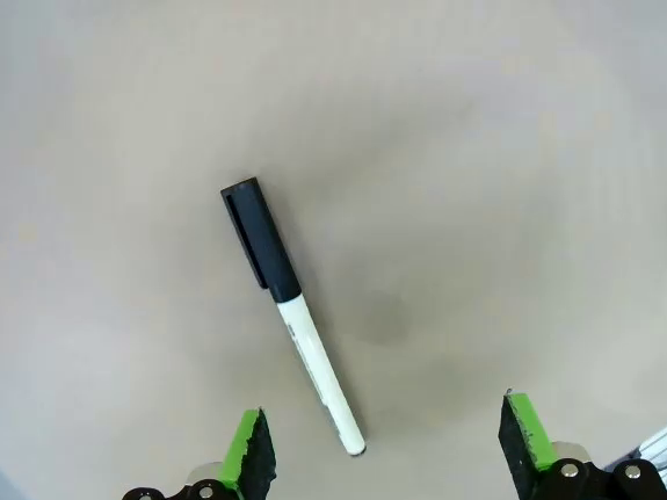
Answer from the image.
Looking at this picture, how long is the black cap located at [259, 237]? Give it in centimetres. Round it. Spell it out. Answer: Five centimetres.
